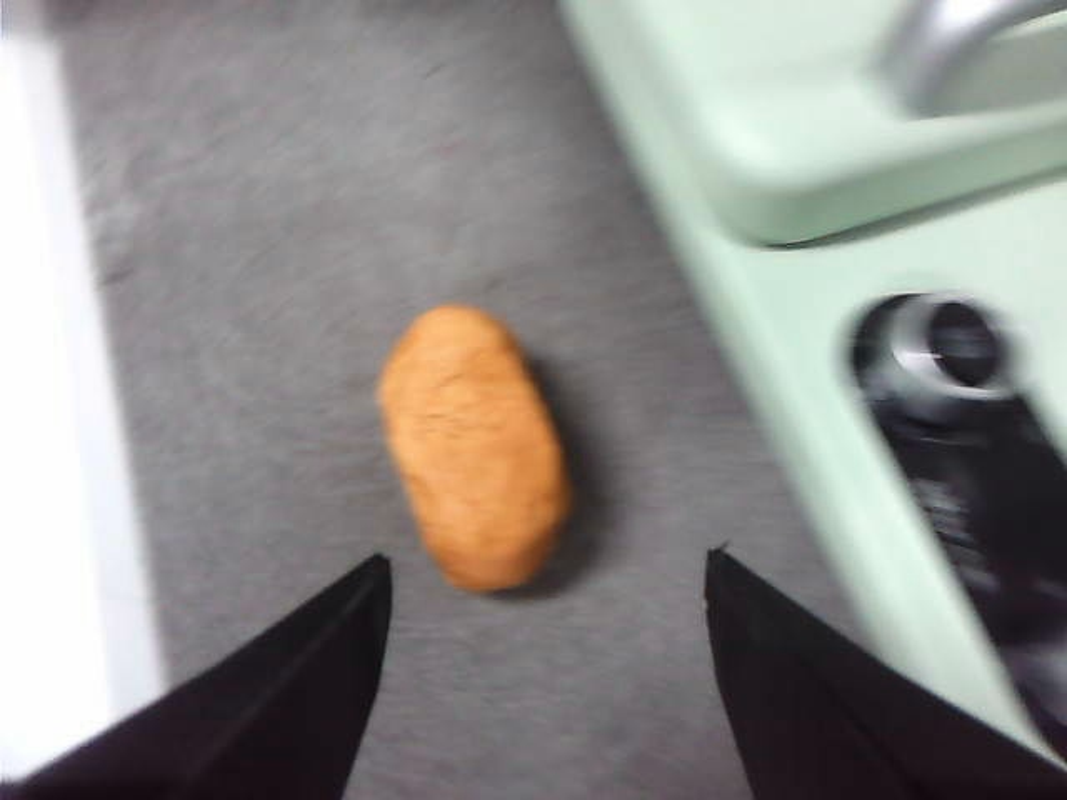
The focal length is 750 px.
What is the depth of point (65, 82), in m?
0.325
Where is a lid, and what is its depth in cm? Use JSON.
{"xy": [827, 117], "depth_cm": 21.1}
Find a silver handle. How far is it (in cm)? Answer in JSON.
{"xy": [939, 32], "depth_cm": 19.5}
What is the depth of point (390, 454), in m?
0.265
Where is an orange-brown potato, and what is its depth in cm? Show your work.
Location: (472, 437)
Edge pixels: (427, 313), (523, 580)
Apparent size = √((523 − 427)² + (580 − 313)²) = 284 px
Real size ≈ 8.6 cm
Distance from the camera = focal length × real size ÷ apparent size = 750 × 8.6 ÷ 284 = 22.7 cm
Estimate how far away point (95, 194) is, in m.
0.304
